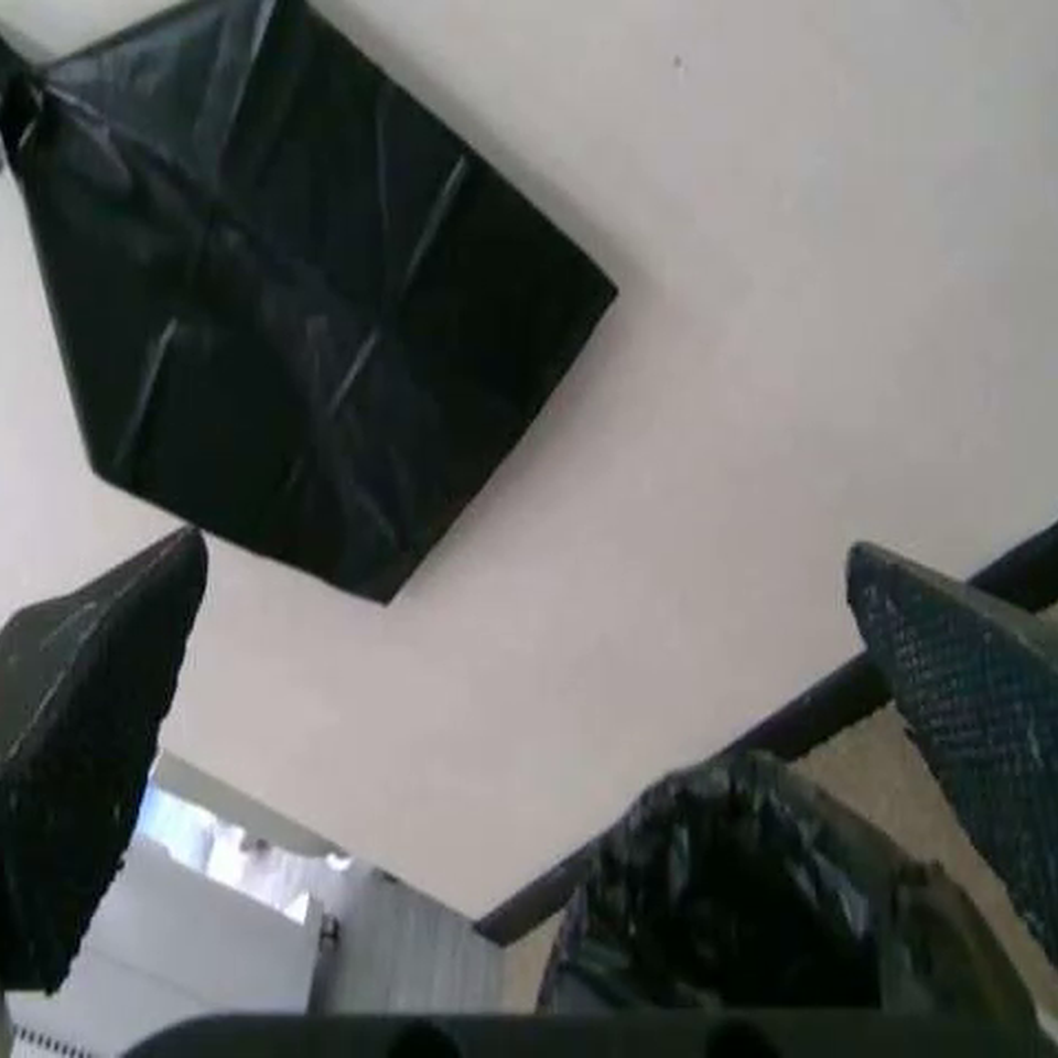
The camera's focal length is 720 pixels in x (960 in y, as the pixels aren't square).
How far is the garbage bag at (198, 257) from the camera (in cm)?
44.6
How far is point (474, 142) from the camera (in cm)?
42.5
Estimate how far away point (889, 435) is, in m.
0.498
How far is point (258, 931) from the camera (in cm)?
142.3
